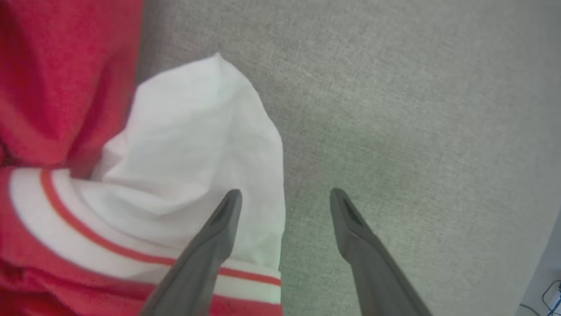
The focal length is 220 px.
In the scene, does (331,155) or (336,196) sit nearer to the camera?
(336,196)

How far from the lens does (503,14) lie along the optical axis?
0.17m

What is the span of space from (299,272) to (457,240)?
13.5 centimetres

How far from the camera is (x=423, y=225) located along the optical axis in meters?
0.17

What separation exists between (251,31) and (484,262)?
262mm

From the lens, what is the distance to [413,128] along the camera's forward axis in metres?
0.16

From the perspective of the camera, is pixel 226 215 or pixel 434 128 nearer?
pixel 226 215

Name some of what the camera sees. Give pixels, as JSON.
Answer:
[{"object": "white sleeve", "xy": [188, 145]}]

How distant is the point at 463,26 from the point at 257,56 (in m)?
0.17

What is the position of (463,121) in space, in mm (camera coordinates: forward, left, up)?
(166, -145, 28)

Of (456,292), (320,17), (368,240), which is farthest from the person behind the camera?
(456,292)

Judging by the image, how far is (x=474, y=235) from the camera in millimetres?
176

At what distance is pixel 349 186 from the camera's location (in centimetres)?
14.9

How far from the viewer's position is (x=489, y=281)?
0.18 m

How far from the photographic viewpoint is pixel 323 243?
0.15 m

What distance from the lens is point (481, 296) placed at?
0.18 m

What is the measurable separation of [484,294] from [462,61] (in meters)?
0.20

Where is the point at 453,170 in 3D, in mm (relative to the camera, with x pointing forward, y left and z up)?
(167, -136, -11)
